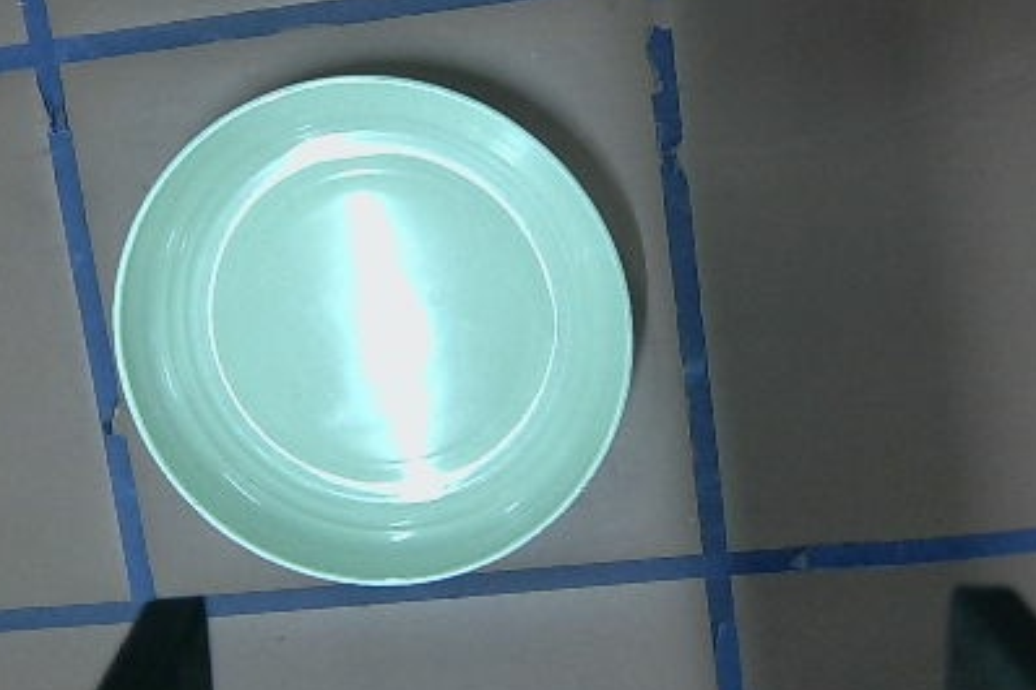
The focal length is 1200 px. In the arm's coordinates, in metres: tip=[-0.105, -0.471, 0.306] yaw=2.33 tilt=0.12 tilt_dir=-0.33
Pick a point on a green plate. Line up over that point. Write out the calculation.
Green plate: pixel (373, 303)
Spot straight below the gripper: (590, 212)
Gap right in the image ~ -0.087 m
Gap up in the image ~ -0.039 m
Image right, in the arm's axes = (cos(yaw), sin(yaw)) = (cos(2.33), sin(2.33)) = (-0.688, 0.725)
Image up, in the arm's axes = (-sin(yaw), cos(yaw)) = (-0.725, -0.688)
Move = gap right * image right + gap up * image up = -0.087 * (-0.688, 0.725) + (-0.039) * (-0.725, -0.688) = (0.088, -0.036) m
Target = tip + move = (-0.105, -0.471) + (0.088, -0.036) = (-0.017, -0.507) m
Distance to move = sqrt(0.088**2 + (-0.036)**2) = 0.095 m
Lined up before the move (within 0.02 m)? 0.095 >= 0.02, so no
